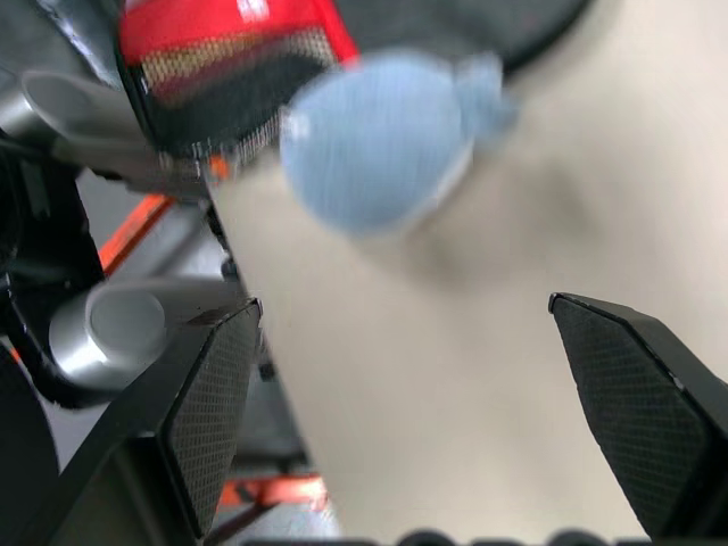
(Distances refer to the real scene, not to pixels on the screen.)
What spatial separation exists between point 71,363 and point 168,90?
24.3cm

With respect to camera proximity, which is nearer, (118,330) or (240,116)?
(240,116)

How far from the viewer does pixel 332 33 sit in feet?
0.758

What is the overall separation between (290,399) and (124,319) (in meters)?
0.224

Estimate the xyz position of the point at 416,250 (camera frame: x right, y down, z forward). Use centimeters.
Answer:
(2.9, -1.1, 22.3)

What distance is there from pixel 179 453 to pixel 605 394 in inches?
2.96

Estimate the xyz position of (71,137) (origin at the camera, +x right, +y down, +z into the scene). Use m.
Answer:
(-0.260, -0.123, 0.402)

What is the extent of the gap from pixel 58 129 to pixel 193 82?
23.2cm

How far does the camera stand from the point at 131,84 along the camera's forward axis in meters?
0.245

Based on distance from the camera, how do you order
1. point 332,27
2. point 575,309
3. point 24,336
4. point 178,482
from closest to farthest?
point 178,482 → point 575,309 → point 332,27 → point 24,336

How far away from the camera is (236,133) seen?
231mm

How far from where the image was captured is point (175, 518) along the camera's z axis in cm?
6.5

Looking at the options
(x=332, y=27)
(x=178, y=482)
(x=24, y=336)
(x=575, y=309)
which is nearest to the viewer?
(x=178, y=482)

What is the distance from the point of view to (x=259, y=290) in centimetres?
23.3

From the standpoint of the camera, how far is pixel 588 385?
3.57 inches

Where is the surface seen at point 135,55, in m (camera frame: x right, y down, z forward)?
(-0.122, -0.120, 0.245)

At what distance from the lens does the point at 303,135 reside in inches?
6.77

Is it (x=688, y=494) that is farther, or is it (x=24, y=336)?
(x=24, y=336)

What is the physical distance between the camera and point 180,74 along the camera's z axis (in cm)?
24.1

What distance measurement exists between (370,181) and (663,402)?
0.123m

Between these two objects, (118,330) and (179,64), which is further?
(118,330)

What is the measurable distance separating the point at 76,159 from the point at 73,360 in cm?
20.3

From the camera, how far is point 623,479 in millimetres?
79
